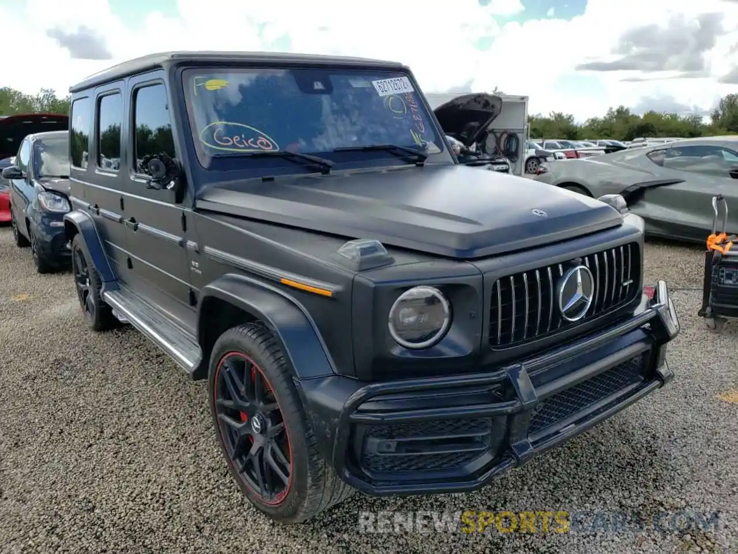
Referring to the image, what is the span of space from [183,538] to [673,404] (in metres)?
2.78

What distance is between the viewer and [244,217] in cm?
272

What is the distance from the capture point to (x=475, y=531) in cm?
255

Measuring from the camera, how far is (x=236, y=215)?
2756 mm

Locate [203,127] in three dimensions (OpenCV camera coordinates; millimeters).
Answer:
(-833, -754, 3080)

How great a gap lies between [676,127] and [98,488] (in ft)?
226

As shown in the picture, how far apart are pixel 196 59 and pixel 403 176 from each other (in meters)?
1.23

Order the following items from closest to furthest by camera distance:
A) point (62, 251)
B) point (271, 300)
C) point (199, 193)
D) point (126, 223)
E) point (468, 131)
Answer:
point (271, 300) < point (199, 193) < point (126, 223) < point (62, 251) < point (468, 131)

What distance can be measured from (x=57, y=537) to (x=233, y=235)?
4.83 feet

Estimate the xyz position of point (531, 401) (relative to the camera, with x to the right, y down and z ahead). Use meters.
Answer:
(0.56, 0.43, 2.09)

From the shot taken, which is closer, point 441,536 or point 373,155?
point 441,536

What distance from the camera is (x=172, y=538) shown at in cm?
255

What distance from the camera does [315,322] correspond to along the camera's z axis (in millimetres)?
2256

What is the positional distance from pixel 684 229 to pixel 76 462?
689 cm

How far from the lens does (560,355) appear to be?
2.29m

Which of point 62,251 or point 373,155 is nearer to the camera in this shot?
point 373,155

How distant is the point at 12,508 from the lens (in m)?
2.79

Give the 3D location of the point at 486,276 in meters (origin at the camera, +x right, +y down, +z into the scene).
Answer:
(0.41, 0.00, 2.13)

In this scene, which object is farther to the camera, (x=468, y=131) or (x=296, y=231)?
(x=468, y=131)

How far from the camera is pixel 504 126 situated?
1786 cm

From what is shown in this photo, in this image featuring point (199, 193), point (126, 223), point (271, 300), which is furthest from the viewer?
point (126, 223)

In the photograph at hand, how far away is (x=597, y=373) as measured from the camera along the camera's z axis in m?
2.42

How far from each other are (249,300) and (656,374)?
181cm
